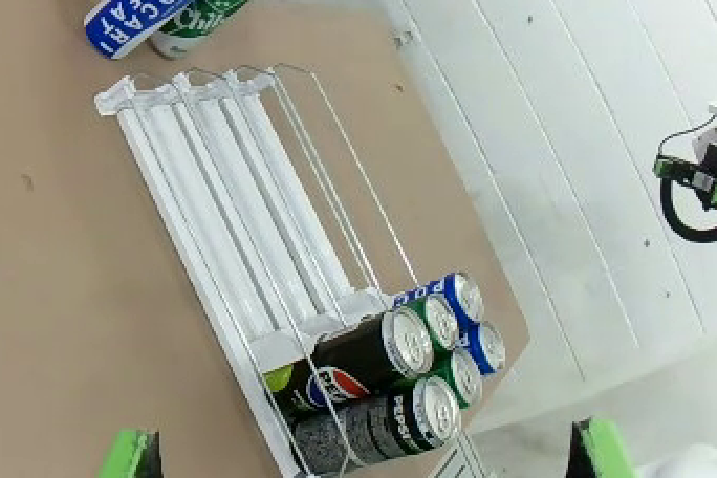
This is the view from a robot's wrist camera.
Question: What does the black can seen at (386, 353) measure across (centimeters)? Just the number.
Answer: 5.4

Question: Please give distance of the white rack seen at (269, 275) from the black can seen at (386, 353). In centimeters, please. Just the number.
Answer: 18.0

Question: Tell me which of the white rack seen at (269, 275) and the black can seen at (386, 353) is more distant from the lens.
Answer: white rack

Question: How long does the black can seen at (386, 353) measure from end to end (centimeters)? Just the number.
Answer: 13.7

